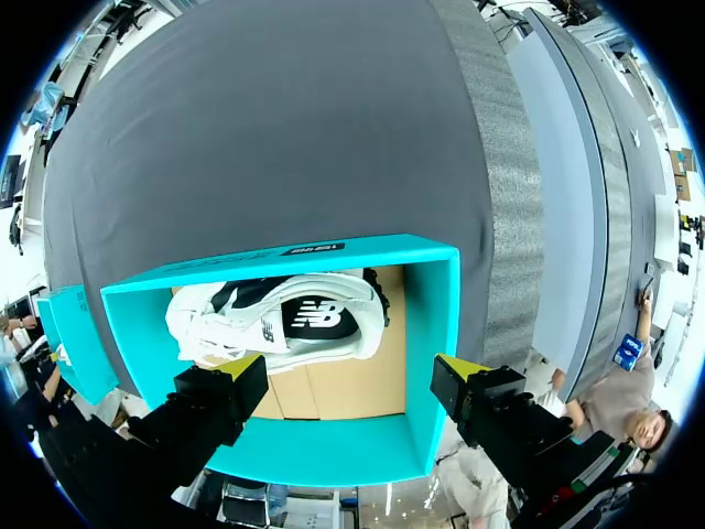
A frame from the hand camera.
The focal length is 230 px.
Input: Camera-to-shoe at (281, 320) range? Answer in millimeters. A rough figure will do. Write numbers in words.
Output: two hundred seven millimetres
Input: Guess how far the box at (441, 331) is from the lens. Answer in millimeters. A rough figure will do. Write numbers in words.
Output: one hundred seventy-four millimetres
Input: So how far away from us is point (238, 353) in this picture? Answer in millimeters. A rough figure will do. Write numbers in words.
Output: two hundred nine millimetres
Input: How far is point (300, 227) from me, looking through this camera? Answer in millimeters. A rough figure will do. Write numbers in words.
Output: two hundred seventy-eight millimetres
